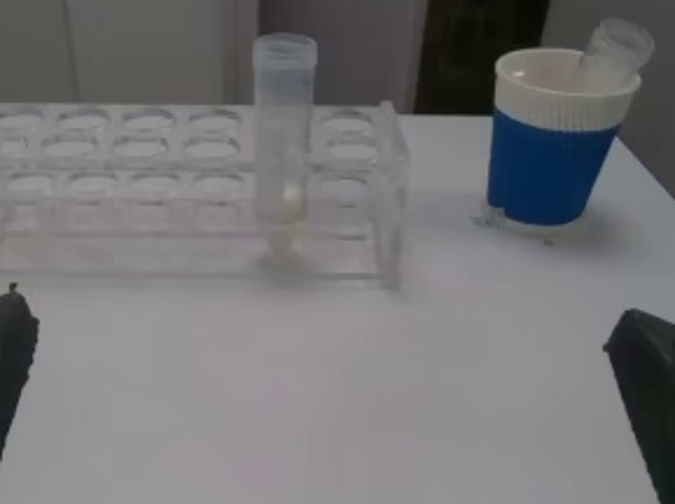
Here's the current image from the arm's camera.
how long is the thing, the blue-banded white cup
(Unit: cm) Leave out the unit.

10.4

Estimate depth: the blue-banded white cup. (Unit: cm) Leave out the unit.

39.7

4 cm of clearance, enough for the blue-banded white cup? Reply YES or NO.

NO

